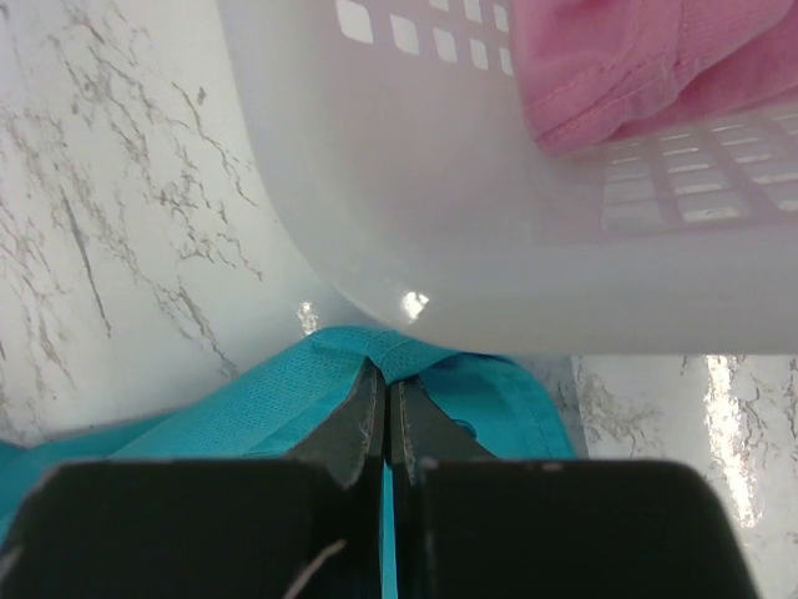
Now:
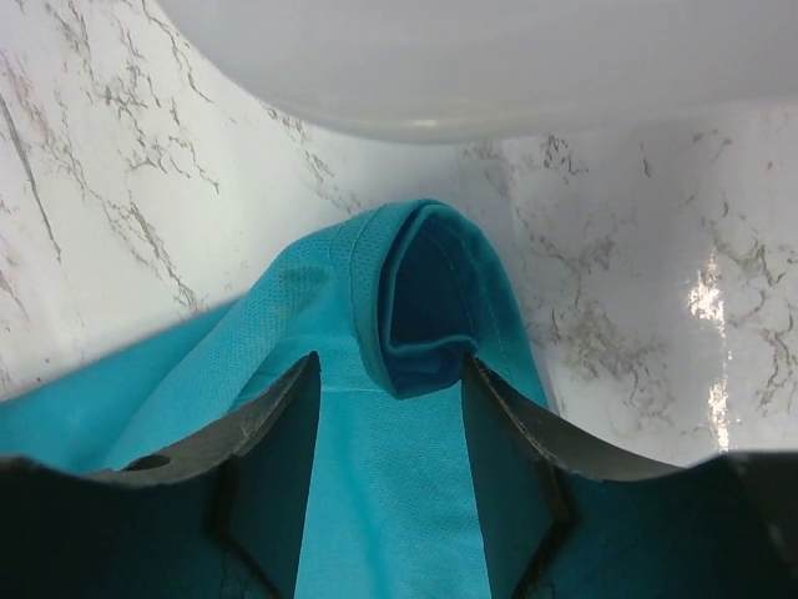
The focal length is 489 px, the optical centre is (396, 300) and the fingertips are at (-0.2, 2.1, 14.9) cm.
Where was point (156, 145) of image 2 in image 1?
[205, 239]
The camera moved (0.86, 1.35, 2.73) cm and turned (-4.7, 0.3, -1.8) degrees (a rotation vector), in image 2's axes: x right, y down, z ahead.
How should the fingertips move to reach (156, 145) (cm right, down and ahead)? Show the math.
Match in image 1: (205, 239)
Lens distortion: small
Without the rotation = (205, 239) rotated by (4.7, -0.3, 1.8) degrees = (202, 191)
Shift in x = 202 - 156 = 46 px
Pixels from centre = 202 - 396 = -194 px
Depth = (focal length * move right - pixels from centre * move ahead) / shift = (489 * 0.86 - (-194) * 2.73) / 46 = (420.54 - (-529.62)) / 46 = 950.16 / 46 = 20.7 cm
Right of the camera = (x - centre x) * depth / focal length = (156 - 396) * 20.7 / 489 = -10.2 cm
Down from the camera = (y - centre y) * depth / focal length = (145 - 300) * 20.7 / 489 = -6.6 cm
From the fingertips = (right, down, depth) - fingertips = (-10.2, -6.6, 20.7) - (-0.2, 2.1, 14.9) = (-10.0, -8.7, 5.8) cm
Between the fingers? no
